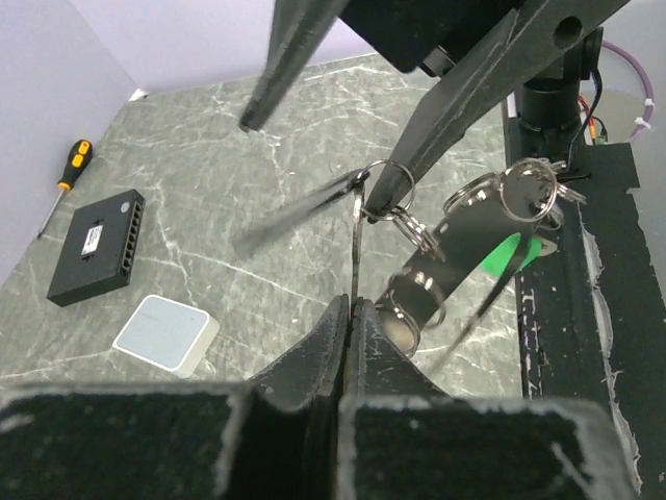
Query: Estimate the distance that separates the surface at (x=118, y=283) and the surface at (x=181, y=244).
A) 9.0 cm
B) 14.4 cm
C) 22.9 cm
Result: A
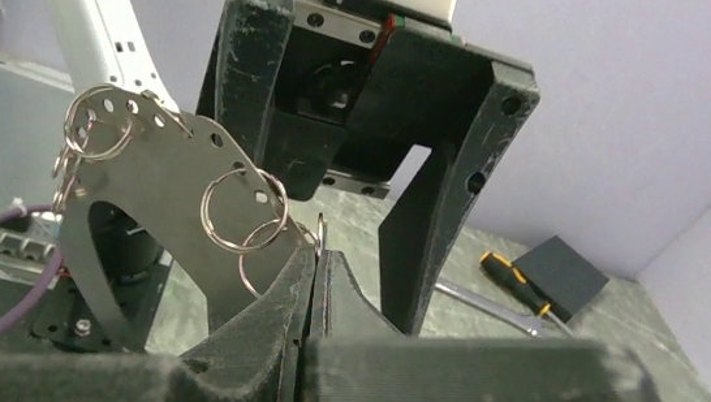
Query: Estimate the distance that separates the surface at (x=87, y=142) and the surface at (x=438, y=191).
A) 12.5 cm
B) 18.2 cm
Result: A
